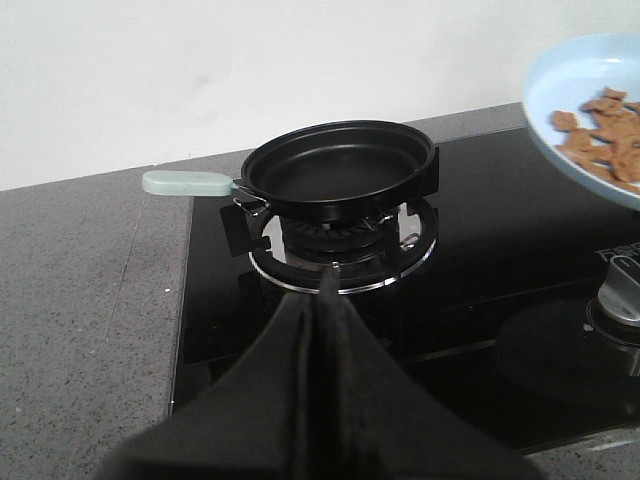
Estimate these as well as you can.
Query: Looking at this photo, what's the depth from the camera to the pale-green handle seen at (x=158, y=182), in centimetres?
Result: Close to 34.4 centimetres.
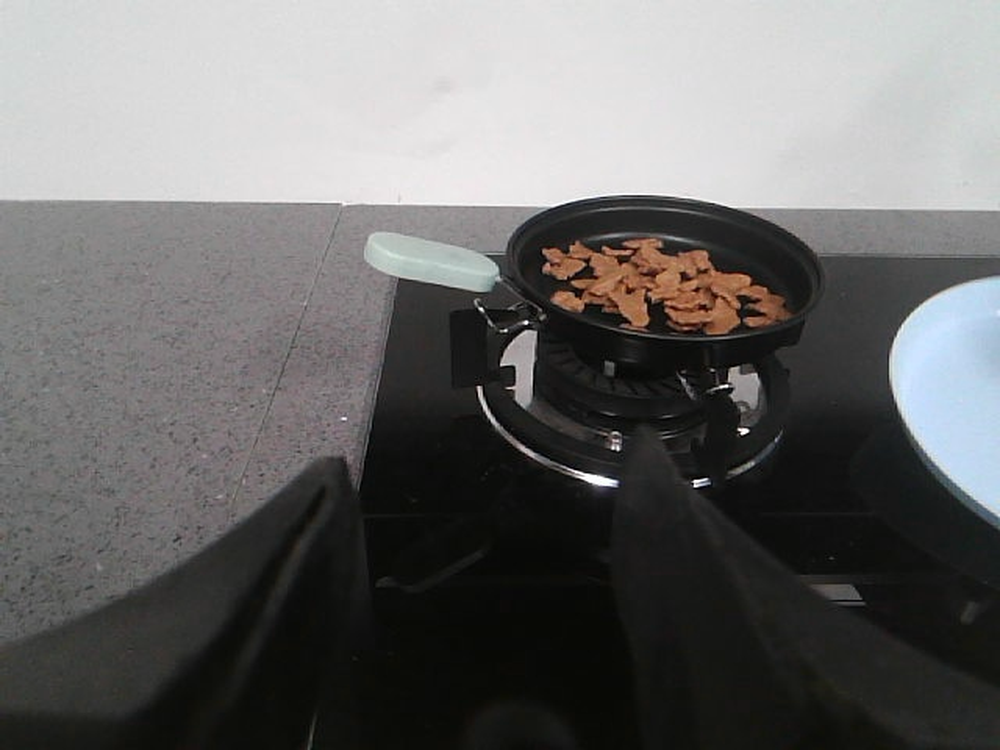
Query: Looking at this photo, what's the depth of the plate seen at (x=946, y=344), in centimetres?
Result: Close to 46.3 centimetres.
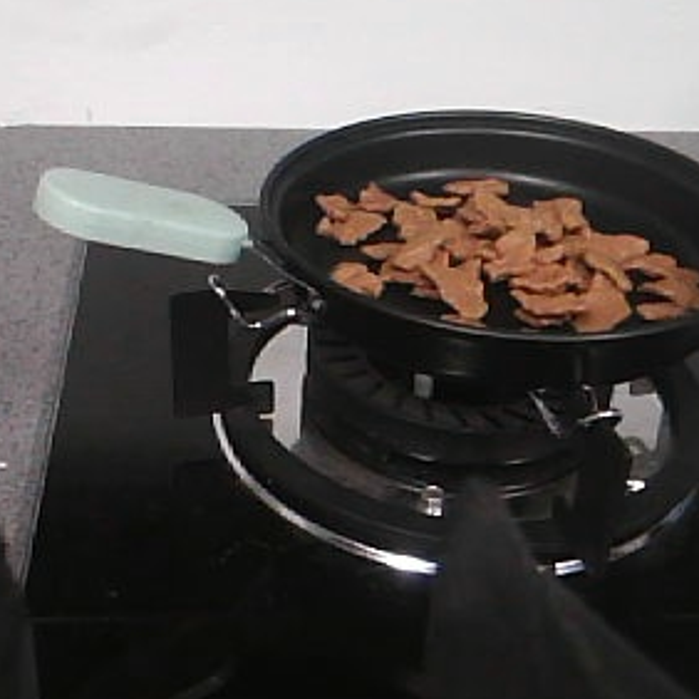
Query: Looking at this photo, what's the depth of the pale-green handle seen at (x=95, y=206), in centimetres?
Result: Close to 33.6 centimetres.
